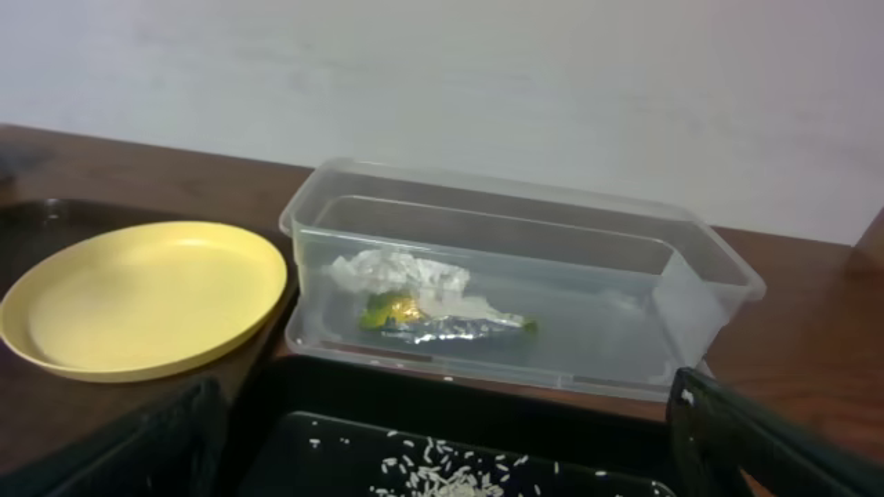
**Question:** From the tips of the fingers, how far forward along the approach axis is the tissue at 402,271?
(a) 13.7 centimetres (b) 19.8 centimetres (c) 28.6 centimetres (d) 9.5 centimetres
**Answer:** (b)

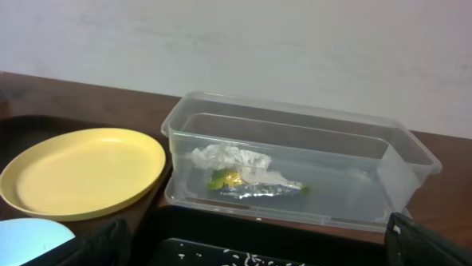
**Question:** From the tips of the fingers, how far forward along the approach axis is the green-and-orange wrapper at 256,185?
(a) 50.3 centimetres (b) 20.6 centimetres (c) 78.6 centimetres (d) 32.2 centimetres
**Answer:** (b)

